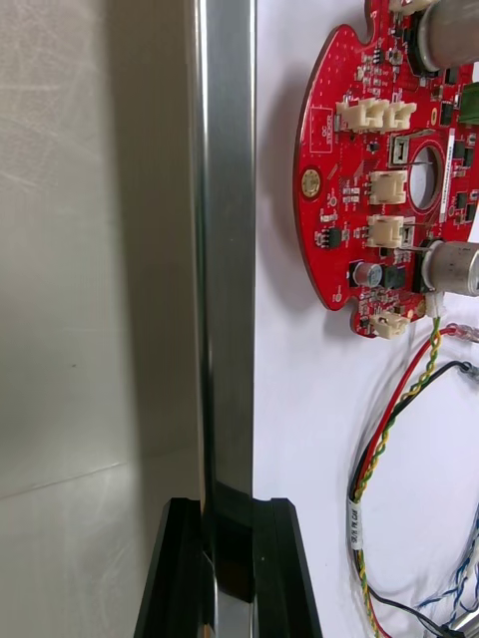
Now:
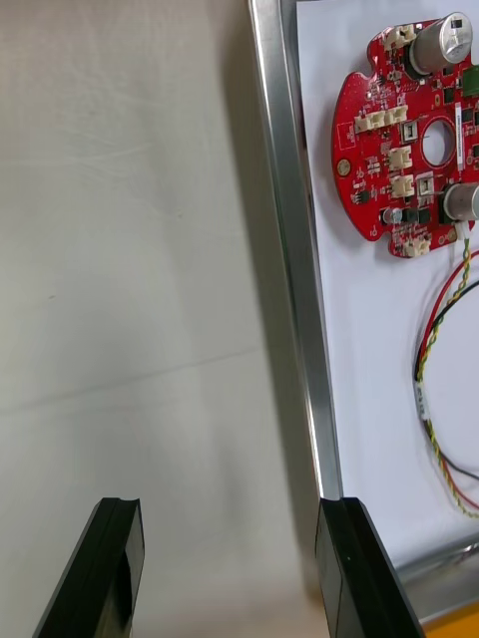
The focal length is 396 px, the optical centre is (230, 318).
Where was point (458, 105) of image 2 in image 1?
[452, 132]
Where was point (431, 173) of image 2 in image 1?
[413, 220]
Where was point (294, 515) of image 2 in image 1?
out of view
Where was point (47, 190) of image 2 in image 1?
out of view
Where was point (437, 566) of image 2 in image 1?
out of view
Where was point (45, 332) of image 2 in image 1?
out of view
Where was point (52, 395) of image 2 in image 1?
out of view
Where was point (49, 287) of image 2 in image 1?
out of view
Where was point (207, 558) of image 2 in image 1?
out of view
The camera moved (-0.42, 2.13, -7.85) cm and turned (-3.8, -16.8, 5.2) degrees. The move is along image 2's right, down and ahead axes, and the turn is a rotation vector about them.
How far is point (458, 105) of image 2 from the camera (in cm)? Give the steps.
Same point in image 1: (452, 132)
Lens distortion: small
Corrected for the turn = (452, 132) rotated by (3.8, 16.8, -5.2) degrees = (629, 14)
Shift in x = 629 - 458 = 171 px
Pixels from centre = 629 - 230 = 399 px
Depth = (focal length * move right - pixels from centre * move ahead) / shift = (396 * (-0.42) - 399 * (-7.85)) / 171 = (-166.32 - (-3132.15)) / 171 = 2965.83 / 171 = 17.3 cm
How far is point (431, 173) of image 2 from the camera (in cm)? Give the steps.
Same point in image 1: (413, 220)
Lens distortion: small
Corrected for the turn = (413, 220) rotated by (3.8, 16.8, -5.2) degrees = (574, 141)
Shift in x = 574 - 431 = 143 px
Pixels from centre = 574 - 230 = 344 px
Depth = (focal length * move right - pixels from centre * move ahead) / shift = (396 * (-0.42) - 344 * (-7.85)) / 143 = (-166.32 - (-2700.4)) / 143 = 2534.08 / 143 = 17.7 cm
